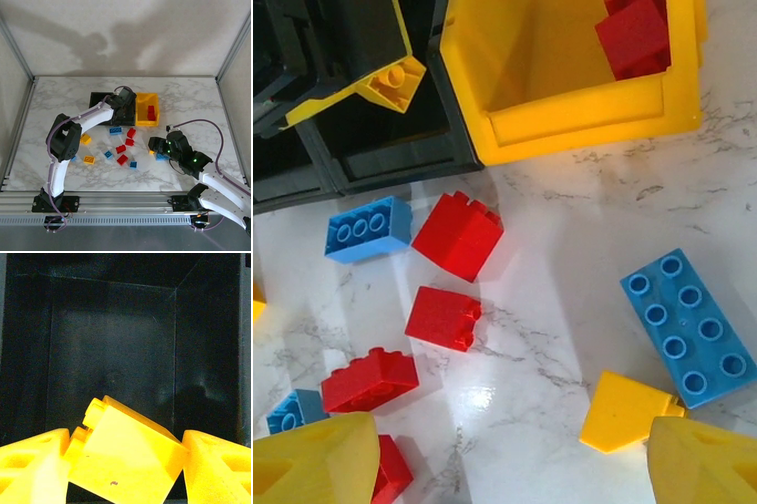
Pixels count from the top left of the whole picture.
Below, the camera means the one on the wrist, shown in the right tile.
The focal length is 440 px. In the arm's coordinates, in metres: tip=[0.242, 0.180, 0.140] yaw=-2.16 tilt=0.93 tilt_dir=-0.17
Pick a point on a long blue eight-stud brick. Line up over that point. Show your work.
Long blue eight-stud brick: pixel (690, 326)
Spot straight below the gripper: (632, 442)
Offset right in the picture ≈ 0.027 m
Offset up in the picture ≈ 0.046 m
Picture right, in the arm's axes = (cos(yaw), sin(yaw)) = (cos(-2.16), sin(-2.16)) = (-0.556, -0.831)
Picture up, in the arm's axes = (-sin(yaw), cos(yaw)) = (0.831, -0.556)
Move = offset right × picture right + offset up × picture up = 0.027 × (-0.556, -0.831) + 0.046 × (0.831, -0.556) = (0.023, -0.048) m
New position = tip + move = (0.242, 0.180) + (0.023, -0.048) = (0.265, 0.132) m
Distance to move = √(0.023² + (-0.048)²) = 0.053 m
Lined up already (within 0.02 m)? 0.053 ≥ 0.02, so no
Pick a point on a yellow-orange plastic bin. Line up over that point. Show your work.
Yellow-orange plastic bin: pixel (578, 116)
Spot straight below the gripper: (632, 442)
Offset right in the picture ≈ -0.009 m
Offset up in the picture ≈ 0.155 m
Picture right, in the arm's axes = (cos(yaw), sin(yaw)) = (cos(-2.16), sin(-2.16)) = (-0.556, -0.831)
Picture up, in the arm's axes = (-sin(yaw), cos(yaw)) = (0.831, -0.556)
Move = offset right × picture right + offset up × picture up = -0.009 × (-0.556, -0.831) + 0.155 × (0.831, -0.556) = (0.134, -0.079) m
New position = tip + move = (0.242, 0.180) + (0.134, -0.079) = (0.376, 0.101) m
Distance to move = √(0.134² + (-0.079)²) = 0.156 m
Lined up already (within 0.02 m)? 0.156 ≥ 0.02, so no
